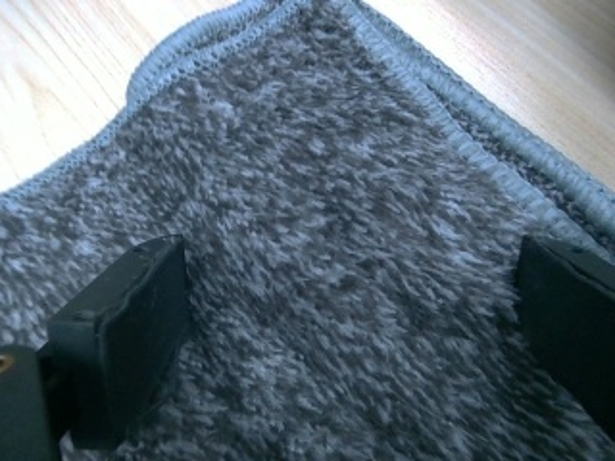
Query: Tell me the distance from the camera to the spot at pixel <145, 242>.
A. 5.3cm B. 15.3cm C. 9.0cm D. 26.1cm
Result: C.
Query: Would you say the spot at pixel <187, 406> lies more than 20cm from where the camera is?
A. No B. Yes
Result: A.
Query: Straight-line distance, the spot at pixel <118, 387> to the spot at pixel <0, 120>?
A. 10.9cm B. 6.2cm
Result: A.
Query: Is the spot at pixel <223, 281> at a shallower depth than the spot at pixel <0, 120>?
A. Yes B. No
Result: A.
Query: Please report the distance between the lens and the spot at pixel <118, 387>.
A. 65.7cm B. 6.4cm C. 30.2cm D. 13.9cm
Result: B.
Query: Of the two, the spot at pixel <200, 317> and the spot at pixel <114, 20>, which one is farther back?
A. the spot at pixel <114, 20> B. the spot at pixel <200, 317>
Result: A.
